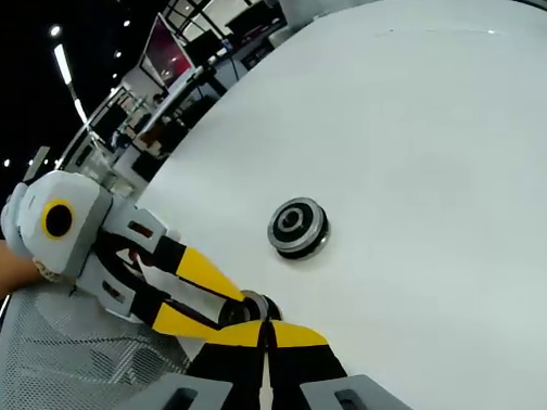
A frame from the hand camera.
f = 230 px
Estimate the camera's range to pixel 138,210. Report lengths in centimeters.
15.2 cm
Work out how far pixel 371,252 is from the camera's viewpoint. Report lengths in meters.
0.130 m
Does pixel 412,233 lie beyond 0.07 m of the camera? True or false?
true
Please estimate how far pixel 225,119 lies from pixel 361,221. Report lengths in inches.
15.6 in
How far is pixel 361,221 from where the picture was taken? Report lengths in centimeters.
14.7 cm
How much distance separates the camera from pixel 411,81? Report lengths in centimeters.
19.8 cm
